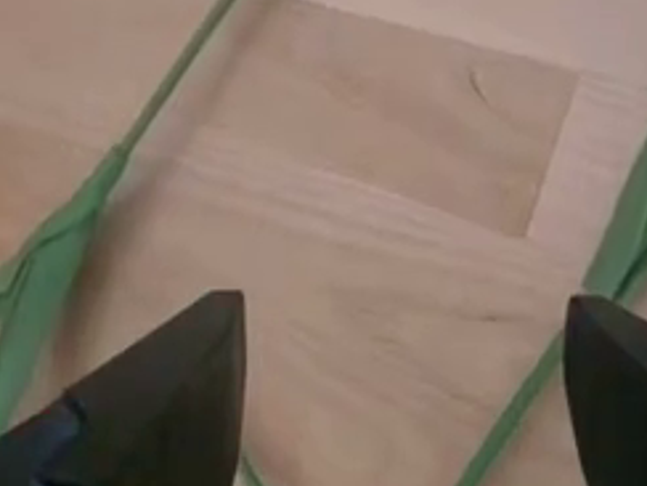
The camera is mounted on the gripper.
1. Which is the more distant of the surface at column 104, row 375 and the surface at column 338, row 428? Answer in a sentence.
As for the surface at column 104, row 375 and the surface at column 338, row 428, the farther away is the surface at column 338, row 428.
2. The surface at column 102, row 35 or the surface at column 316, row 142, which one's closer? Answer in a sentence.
Looking at the surface at column 316, row 142 and the surface at column 102, row 35, the camera sits closer to the surface at column 316, row 142.
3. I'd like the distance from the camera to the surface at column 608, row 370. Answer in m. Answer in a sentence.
Relative to the camera, the surface at column 608, row 370 sits at a depth of 0.092m.
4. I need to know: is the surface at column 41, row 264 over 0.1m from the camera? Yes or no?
yes
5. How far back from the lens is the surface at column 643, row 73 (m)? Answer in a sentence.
Along the camera's viewing axis, the surface at column 643, row 73 is 0.223m out.
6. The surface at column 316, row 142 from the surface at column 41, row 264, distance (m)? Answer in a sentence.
The real-world distance between the surface at column 316, row 142 and the surface at column 41, row 264 is approximately 0.102m.
